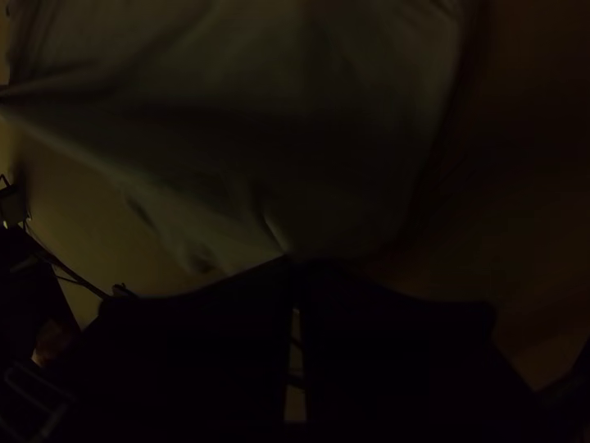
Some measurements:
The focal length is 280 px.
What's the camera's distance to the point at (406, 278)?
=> ~186 mm.
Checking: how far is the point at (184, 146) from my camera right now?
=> ~151 mm.
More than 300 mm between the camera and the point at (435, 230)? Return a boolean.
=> False
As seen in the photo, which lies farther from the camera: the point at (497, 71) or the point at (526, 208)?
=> The point at (526, 208).
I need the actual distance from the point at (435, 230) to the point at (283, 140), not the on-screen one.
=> ~110 mm.
